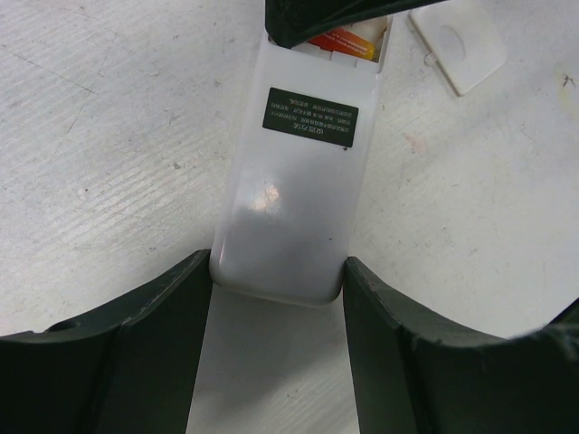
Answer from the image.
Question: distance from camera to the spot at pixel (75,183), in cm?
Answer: 14.1

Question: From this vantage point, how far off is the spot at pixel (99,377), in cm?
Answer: 6.2

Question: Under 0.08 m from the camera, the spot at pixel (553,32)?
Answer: No.

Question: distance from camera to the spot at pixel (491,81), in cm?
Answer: 18.2

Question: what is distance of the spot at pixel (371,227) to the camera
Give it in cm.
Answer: 16.9

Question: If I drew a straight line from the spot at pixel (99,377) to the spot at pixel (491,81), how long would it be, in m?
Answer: 0.209

